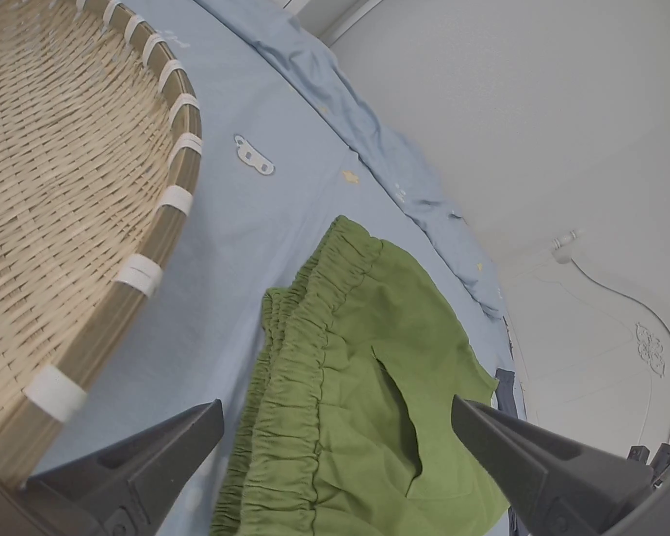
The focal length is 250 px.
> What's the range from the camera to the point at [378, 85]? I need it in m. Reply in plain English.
The distance from the camera to the point at [378, 85] is 1.220 metres.
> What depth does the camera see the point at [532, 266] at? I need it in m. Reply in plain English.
From the viewpoint of this photo, the point at [532, 266] is 1.112 metres away.
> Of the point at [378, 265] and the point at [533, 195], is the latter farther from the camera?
yes
